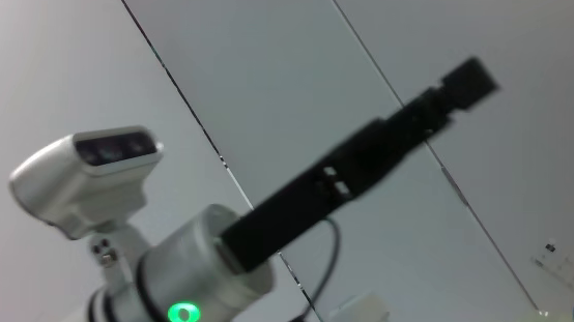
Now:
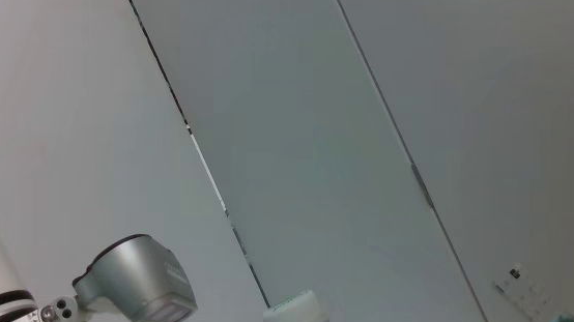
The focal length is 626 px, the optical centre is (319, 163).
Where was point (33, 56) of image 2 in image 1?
[76, 119]
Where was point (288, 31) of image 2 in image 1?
[308, 62]
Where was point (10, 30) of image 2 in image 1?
[53, 98]
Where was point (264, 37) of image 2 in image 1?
[286, 70]
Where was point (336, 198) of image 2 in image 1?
[374, 210]
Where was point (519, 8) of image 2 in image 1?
[519, 11]
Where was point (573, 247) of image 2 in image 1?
out of view
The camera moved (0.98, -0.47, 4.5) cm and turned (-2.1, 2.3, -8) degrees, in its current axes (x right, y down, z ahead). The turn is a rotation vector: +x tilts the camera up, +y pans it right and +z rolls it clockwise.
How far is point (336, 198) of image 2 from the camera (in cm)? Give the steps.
Match in image 1: (374, 210)
Lens distortion: small
Corrected for the turn = (374, 210) rotated by (2.1, -2.3, 8) degrees = (343, 192)
Shift in x = 343 − 336 = 7 px, too small to triangulate
Depth by eye ≈ 72.4 cm
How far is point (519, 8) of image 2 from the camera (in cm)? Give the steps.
Match in image 1: (519, 11)
Lens distortion: small
Corrected for the turn = (519, 11) rotated by (2.1, -2.3, 8) degrees = (514, 16)
Shift in y = 16 − 8 = 8 px, too small to triangulate
Depth by eye ≈ 48.1 cm
